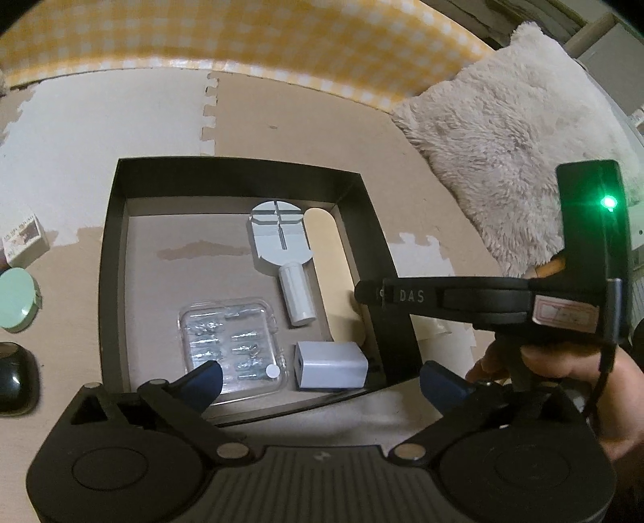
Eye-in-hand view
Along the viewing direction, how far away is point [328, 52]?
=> 0.346 m
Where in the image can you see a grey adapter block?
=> [332, 365]
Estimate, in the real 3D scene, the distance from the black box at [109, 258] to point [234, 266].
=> 0.108 m
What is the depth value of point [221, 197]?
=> 0.236 m
